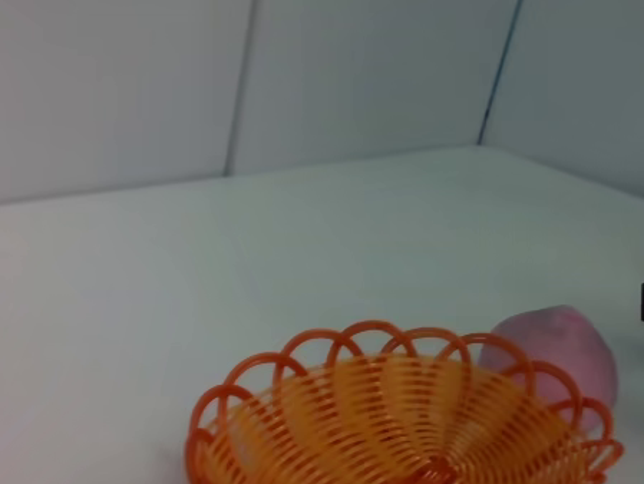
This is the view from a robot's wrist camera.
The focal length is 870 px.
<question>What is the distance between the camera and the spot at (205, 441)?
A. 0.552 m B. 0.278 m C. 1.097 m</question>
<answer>B</answer>
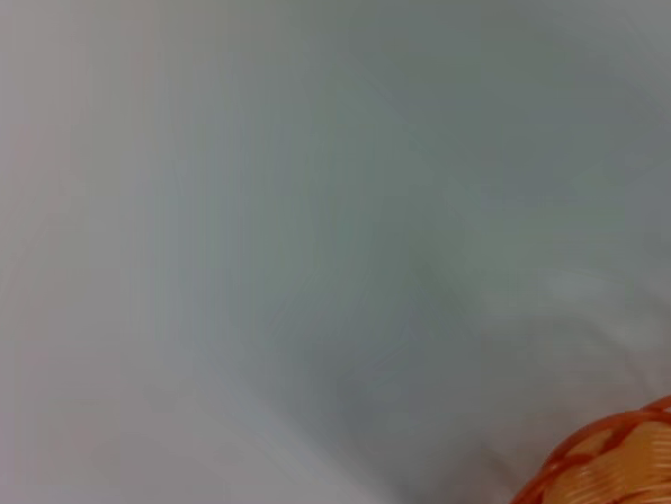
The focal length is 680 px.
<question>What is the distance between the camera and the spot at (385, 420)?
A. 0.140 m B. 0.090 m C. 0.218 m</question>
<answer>C</answer>
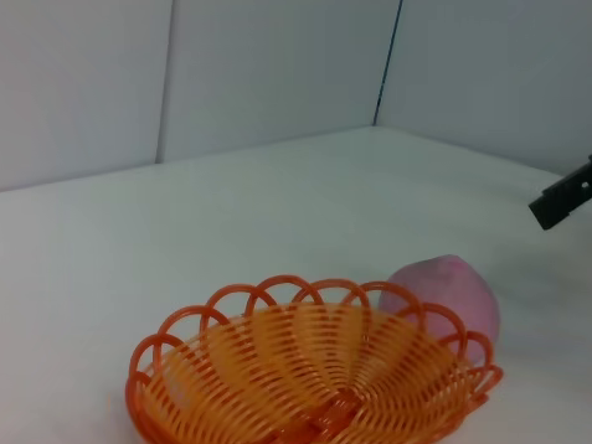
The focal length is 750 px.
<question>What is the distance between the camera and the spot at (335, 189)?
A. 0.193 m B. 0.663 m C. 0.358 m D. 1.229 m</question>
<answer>B</answer>
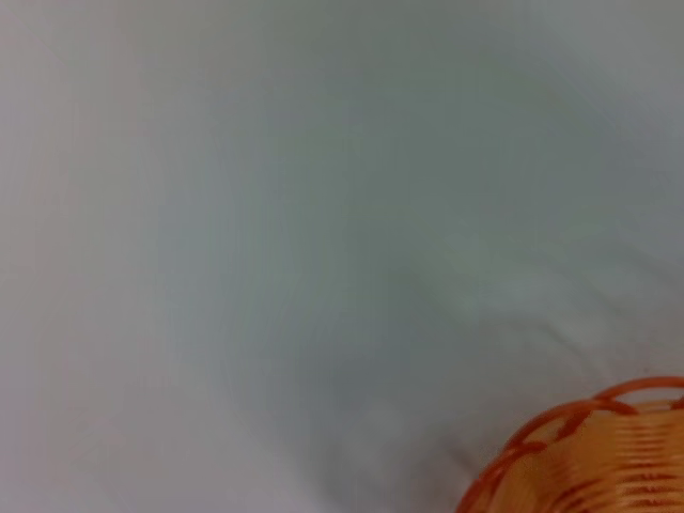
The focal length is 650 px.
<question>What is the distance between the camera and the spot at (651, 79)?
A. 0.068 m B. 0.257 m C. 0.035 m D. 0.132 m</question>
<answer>B</answer>
